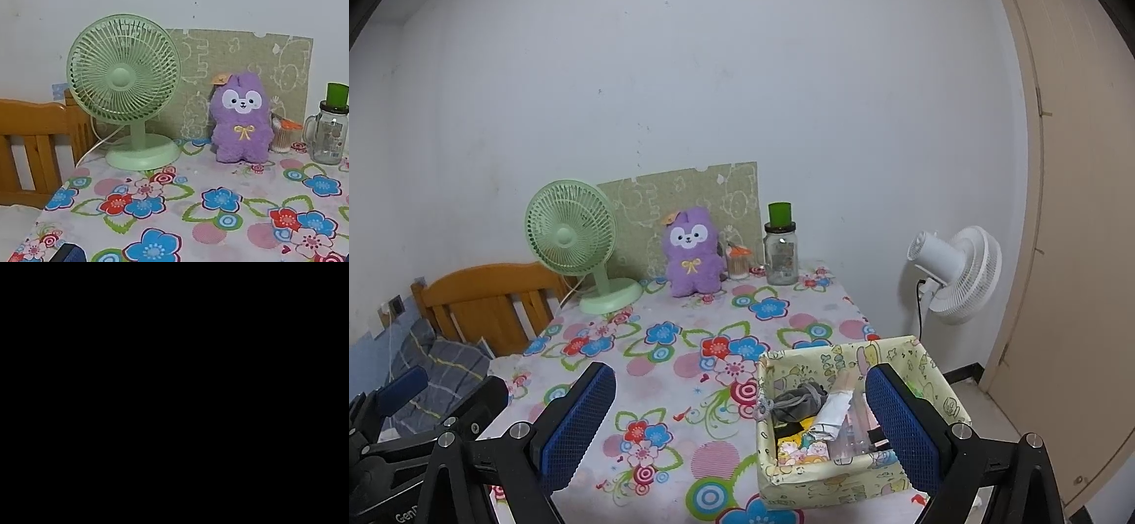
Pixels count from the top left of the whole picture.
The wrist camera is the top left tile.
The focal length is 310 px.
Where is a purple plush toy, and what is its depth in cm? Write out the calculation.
Position in the image: (241, 119)
Endpoints: (214, 120), (270, 116)
Apparent span = √((270 - 214)² + (120 - 116)²) = 56 px
True span ≈ 13.1 cm
Depth = focal length · true span / apparent span = 310 · 13.1 / 56 = 72.5 cm
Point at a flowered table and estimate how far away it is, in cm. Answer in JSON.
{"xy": [200, 260], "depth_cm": 41.6}
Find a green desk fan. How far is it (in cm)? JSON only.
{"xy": [129, 89], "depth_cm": 53.3}
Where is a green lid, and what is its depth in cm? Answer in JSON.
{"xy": [337, 95], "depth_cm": 64.5}
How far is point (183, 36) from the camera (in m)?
0.712
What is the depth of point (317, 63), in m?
0.741
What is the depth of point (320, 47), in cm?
72.4
